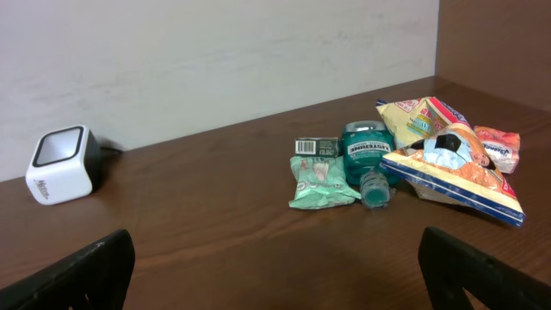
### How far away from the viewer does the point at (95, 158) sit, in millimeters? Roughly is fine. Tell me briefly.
Estimated at 512 mm.

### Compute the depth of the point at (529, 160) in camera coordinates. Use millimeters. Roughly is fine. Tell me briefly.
Roughly 367 mm.

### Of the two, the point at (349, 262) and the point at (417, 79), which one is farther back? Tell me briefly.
Looks like the point at (417, 79).

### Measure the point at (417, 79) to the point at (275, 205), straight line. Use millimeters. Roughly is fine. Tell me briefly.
Around 545 mm.

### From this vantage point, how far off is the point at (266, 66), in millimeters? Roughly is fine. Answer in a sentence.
I'd estimate 591 mm.

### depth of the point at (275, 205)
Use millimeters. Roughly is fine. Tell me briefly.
Estimated at 372 mm.

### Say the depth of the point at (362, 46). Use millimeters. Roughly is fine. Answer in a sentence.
It's about 628 mm away.

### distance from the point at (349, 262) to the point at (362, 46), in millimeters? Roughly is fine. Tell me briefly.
Around 511 mm, point to point.

